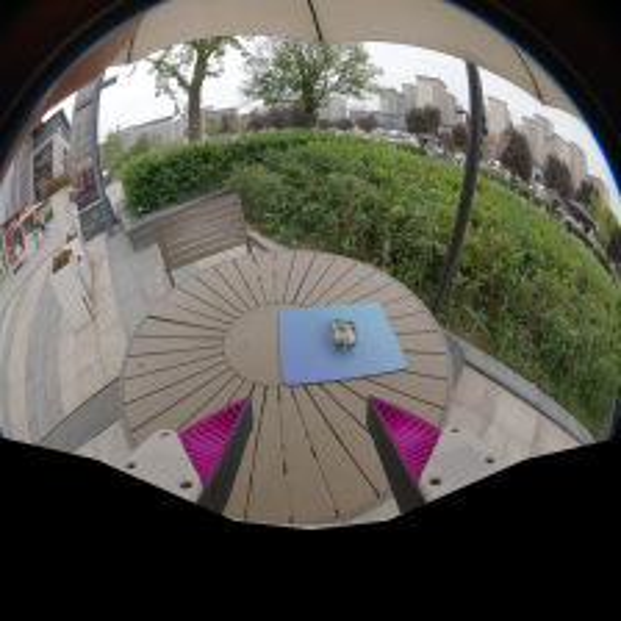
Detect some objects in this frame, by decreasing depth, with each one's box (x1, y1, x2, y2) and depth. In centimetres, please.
1. brown wooden bench: [152, 191, 266, 288], 110.9 cm
2. blue mat: [280, 302, 408, 385], 50.8 cm

